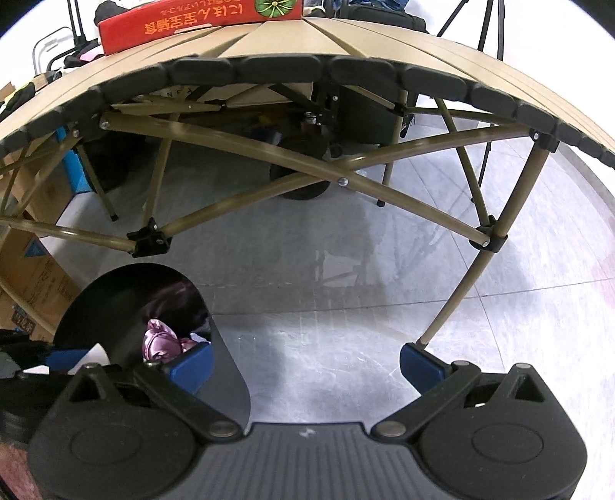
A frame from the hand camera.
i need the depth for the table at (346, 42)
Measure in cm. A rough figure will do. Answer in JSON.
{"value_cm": 11}

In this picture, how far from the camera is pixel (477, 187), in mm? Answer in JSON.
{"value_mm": 319}

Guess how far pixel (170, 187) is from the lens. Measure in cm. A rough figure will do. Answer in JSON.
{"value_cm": 84}

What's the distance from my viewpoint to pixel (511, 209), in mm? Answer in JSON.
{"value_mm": 255}

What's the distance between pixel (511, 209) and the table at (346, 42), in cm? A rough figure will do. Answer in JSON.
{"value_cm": 26}

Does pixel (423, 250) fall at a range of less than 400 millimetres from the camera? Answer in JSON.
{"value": false}

